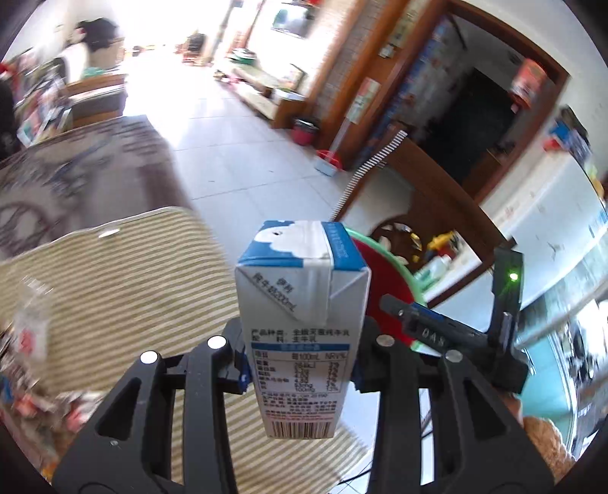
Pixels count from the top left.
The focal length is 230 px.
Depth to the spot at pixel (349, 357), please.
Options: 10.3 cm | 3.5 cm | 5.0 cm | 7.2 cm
7.2 cm
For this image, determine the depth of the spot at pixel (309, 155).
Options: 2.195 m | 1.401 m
2.195 m
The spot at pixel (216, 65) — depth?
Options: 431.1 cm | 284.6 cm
284.6 cm
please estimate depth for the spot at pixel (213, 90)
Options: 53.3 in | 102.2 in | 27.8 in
102.2 in
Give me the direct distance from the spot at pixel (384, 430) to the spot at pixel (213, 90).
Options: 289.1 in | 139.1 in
139.1 in
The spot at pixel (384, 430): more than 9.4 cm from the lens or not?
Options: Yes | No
No
